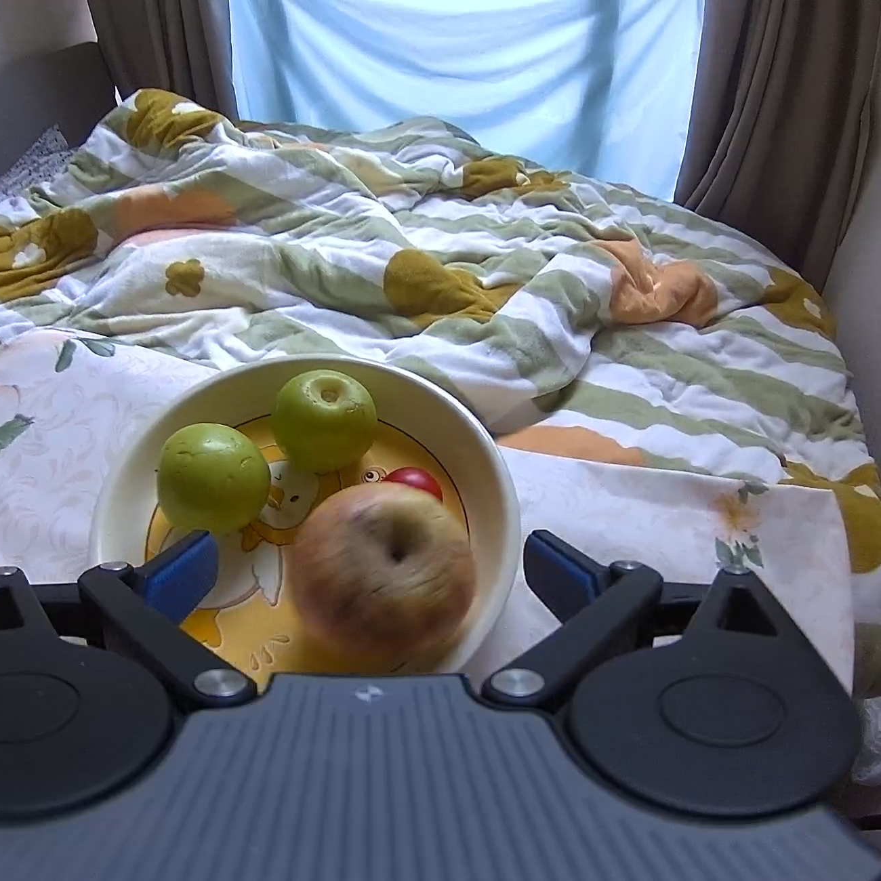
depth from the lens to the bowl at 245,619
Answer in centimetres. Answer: about 20.8 centimetres
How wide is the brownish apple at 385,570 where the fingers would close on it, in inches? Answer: about 2.6 inches
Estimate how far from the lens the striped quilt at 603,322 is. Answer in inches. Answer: about 24.3 inches
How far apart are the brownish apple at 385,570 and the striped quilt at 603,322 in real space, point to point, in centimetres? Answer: about 57.8 centimetres
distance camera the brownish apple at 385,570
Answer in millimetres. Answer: about 164 millimetres
